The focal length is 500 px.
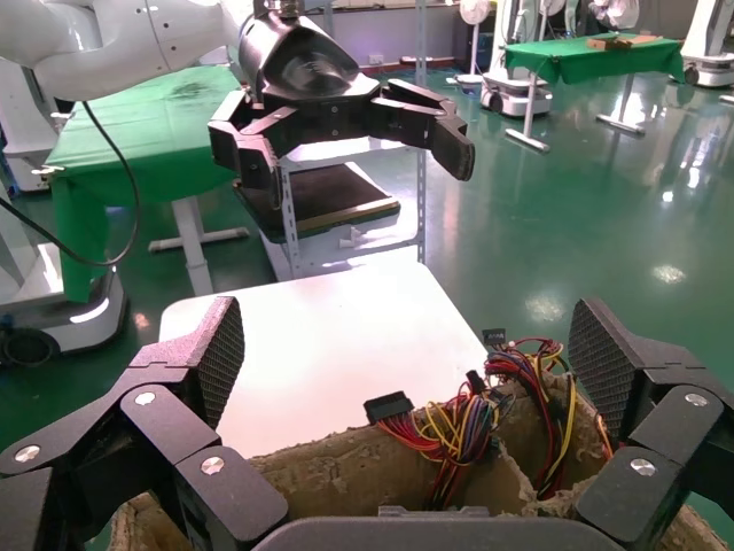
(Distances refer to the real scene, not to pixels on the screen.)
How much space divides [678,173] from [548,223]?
118.1cm

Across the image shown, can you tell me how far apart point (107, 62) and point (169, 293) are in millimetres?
1901

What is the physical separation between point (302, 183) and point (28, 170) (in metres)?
2.101

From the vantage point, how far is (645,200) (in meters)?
2.858

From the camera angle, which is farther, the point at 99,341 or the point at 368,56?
the point at 368,56

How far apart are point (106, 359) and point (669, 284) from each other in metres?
2.356

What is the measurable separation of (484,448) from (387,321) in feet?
1.899

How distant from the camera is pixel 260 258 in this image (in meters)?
2.498

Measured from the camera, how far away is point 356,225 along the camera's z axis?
186.5 cm

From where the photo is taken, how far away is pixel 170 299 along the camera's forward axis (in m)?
2.247

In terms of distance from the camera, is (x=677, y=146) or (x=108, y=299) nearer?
(x=108, y=299)

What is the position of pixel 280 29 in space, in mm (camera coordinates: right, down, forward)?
(-63, -180, 366)

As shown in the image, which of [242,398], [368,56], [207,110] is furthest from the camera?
[368,56]

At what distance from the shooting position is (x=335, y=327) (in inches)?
38.73

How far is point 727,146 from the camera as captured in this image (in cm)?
351.8

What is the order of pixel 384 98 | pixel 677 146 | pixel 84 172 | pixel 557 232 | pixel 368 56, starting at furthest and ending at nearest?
1. pixel 368 56
2. pixel 677 146
3. pixel 557 232
4. pixel 84 172
5. pixel 384 98

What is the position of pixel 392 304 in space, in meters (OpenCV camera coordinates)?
(0.054, 0.061, 1.037)

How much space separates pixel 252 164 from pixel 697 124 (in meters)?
4.708

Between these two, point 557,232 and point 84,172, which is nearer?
point 84,172

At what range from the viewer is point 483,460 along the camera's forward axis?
16.85 inches

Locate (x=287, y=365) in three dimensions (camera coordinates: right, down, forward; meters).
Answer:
(-0.143, 0.162, 0.903)

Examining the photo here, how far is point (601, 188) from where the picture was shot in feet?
9.884

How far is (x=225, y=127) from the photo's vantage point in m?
0.271
